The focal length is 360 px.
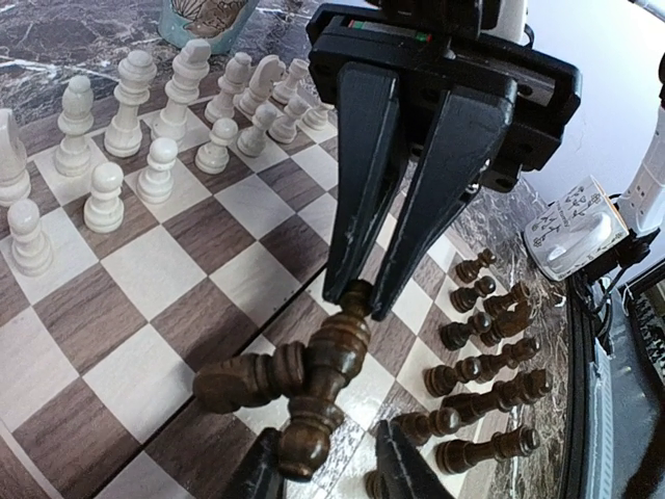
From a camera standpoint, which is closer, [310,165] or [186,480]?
[186,480]

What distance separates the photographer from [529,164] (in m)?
0.126

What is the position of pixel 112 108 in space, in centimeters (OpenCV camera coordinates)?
(-10.8, -7.3, 15.1)

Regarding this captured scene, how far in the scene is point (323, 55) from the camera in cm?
10.9

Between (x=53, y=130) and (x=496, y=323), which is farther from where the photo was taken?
(x=496, y=323)

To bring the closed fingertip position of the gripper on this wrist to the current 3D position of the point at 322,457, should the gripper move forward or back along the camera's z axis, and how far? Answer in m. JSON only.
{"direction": "back", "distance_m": 0.019}

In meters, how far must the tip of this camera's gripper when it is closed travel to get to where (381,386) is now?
0.059

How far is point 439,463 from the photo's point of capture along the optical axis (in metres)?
0.136

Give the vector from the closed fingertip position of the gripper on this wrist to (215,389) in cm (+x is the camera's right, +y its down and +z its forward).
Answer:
(-3.5, -1.3, 0.5)

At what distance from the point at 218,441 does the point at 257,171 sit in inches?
5.12

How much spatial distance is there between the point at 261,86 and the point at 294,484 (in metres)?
0.198

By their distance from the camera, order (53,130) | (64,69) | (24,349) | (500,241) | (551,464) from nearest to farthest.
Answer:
(24,349)
(53,130)
(64,69)
(551,464)
(500,241)

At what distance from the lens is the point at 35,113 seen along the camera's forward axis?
0.489 feet

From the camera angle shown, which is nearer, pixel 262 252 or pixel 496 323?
pixel 262 252

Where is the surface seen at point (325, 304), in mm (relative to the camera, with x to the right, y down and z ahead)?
(1, 23, 155)

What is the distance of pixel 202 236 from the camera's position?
141 millimetres

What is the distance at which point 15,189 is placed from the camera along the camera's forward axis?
0.096 m

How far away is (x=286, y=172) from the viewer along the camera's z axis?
190 millimetres

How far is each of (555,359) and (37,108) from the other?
46.9 cm

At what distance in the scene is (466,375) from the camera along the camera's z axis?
0.144m

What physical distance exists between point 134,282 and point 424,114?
12.1cm

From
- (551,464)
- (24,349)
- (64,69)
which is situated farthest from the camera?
(551,464)

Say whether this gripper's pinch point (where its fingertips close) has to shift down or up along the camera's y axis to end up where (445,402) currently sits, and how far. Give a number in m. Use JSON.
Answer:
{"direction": "down", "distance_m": 0.021}

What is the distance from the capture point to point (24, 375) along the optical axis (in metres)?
0.077

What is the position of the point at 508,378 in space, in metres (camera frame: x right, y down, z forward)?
(0.118, 0.081, 0.197)

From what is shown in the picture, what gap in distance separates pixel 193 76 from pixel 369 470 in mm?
173

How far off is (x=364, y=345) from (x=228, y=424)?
0.053 m
